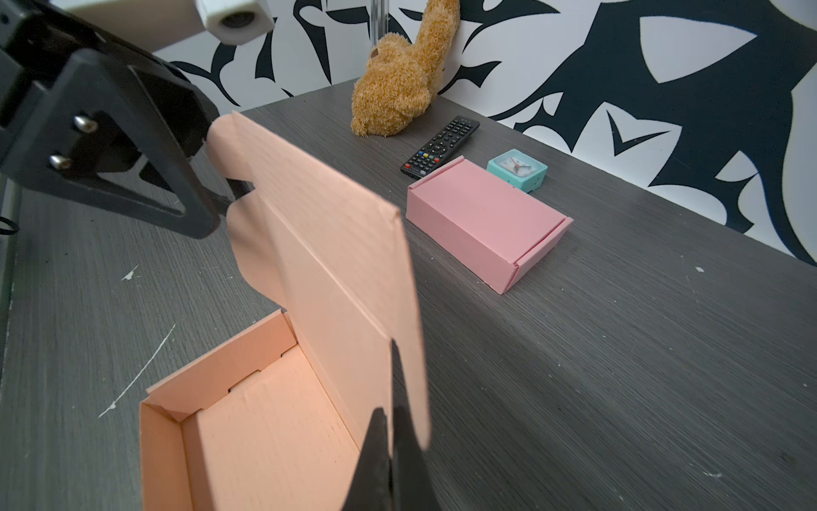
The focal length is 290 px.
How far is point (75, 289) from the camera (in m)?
0.30
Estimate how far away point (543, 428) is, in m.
0.22
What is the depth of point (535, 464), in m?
0.20
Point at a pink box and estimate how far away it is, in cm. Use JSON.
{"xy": [498, 229], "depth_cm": 29.6}
